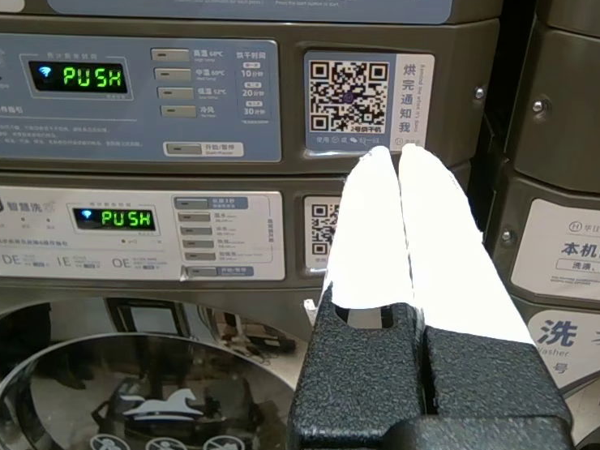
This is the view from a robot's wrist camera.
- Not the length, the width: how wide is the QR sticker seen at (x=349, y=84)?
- A grasp on the QR sticker seen at (x=349, y=84) requires a jaw opening of about 6.2 centimeters.
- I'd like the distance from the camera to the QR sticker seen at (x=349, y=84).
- The QR sticker seen at (x=349, y=84) is at a depth of 40.9 centimeters.
